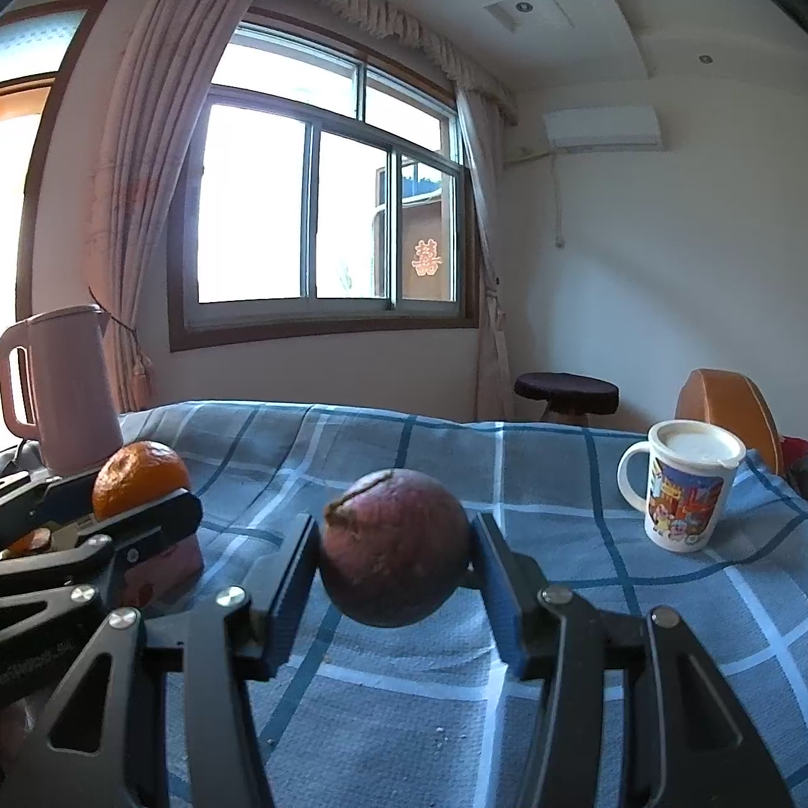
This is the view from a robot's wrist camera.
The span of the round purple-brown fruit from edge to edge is 43mm.
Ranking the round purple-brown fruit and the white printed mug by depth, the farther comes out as the white printed mug.
